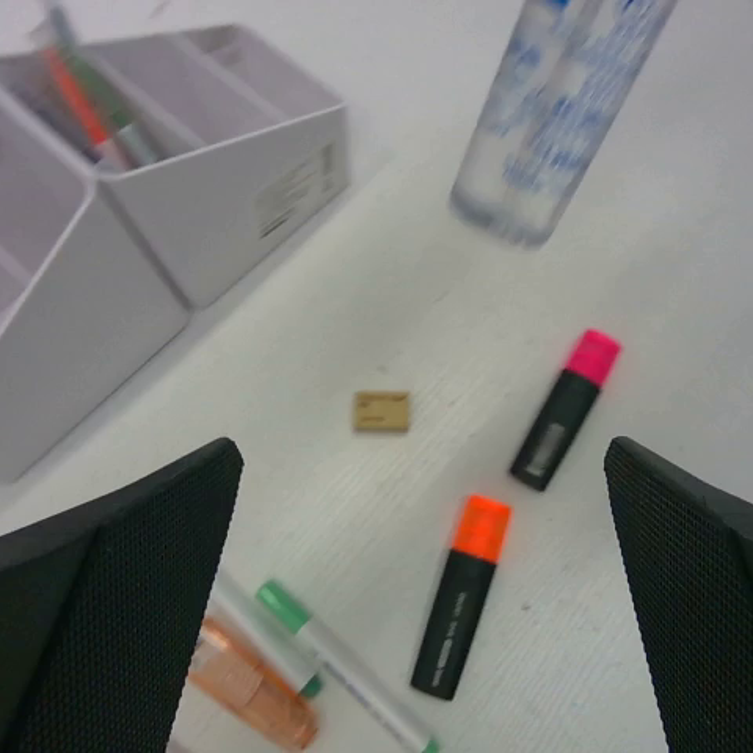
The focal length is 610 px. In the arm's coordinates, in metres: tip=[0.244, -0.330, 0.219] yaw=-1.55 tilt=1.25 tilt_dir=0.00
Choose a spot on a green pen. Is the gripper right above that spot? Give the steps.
Green pen: at (342, 675)
Spot straight below the gripper: (409, 575)
Gap right in the image: about -0.033 m
Gap up in the image: about -0.050 m
Image right, in the arm's axes = (cos(yaw), sin(yaw)) = (cos(-1.55), sin(-1.55)) = (0.021, -1.000)
Image up, in the arm's axes = (-sin(yaw), cos(yaw)) = (1.000, 0.021)
Move = gap right * image right + gap up * image up = -0.033 * (0.021, -1.000) + (-0.050) * (1.000, 0.021) = (-0.051, 0.032) m
Goal = tip + move = (0.244, -0.330) + (-0.051, 0.032) = (0.193, -0.298) m
Length of the move = sqrt((-0.051)^2 + 0.032^2) = 0.060 m
Lined up (within 0.02 m)? 0.060 >= 0.02, so no
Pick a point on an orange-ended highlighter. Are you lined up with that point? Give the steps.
Orange-ended highlighter: at (460, 595)
Spot straight below the gripper: (409, 575)
Gap right in the image: about 0.027 m
Gap up in the image: about -0.012 m
Image right, in the arm's axes = (cos(yaw), sin(yaw)) = (cos(-1.55), sin(-1.55)) = (0.021, -1.000)
Image up, in the arm's axes = (-sin(yaw), cos(yaw)) = (1.000, 0.021)
Move = gap right * image right + gap up * image up = 0.027 * (0.021, -1.000) + (-0.012) * (1.000, 0.021) = (-0.011, -0.027) m
Goal = tip + move = (0.244, -0.330) + (-0.011, -0.027) = (0.233, -0.357) m
Length of the move = sqrt((-0.011)^2 + (-0.027)^2) = 0.029 m
Lined up (within 0.02 m)? 0.029 >= 0.02, so no
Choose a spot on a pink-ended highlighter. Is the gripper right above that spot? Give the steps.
Pink-ended highlighter: at (565, 411)
Spot straight below the gripper: (409, 575)
Gap right in the image: about 0.090 m
Gap up in the image: about 0.091 m
Image right, in the arm's axes = (cos(yaw), sin(yaw)) = (cos(-1.55), sin(-1.55)) = (0.021, -1.000)
Image up, in the arm's axes = (-sin(yaw), cos(yaw)) = (1.000, 0.021)
Move = gap right * image right + gap up * image up = 0.090 * (0.021, -1.000) + 0.091 * (1.000, 0.021) = (0.093, -0.088) m
Goal = tip + move = (0.244, -0.330) + (0.093, -0.088) = (0.337, -0.418) m
Length of the move = sqrt(0.093^2 + (-0.088)^2) = 0.128 m
Lined up (within 0.02 m)? 0.128 >= 0.02, so no
